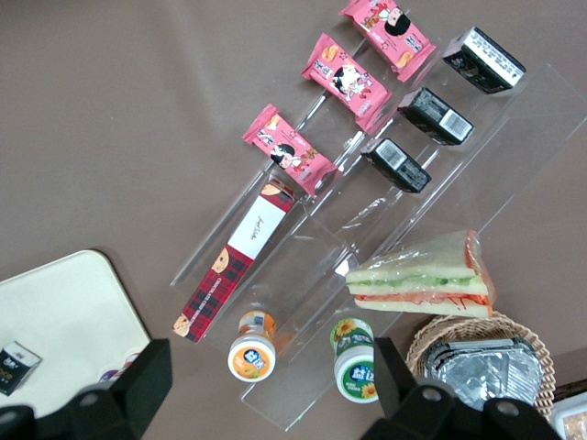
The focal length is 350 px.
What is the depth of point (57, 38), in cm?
49.6
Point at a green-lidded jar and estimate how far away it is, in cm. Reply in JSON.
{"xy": [356, 368], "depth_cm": 34.3}
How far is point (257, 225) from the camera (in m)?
0.437
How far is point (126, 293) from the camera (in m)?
0.576
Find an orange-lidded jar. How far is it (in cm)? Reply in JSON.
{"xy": [252, 354], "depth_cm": 40.8}
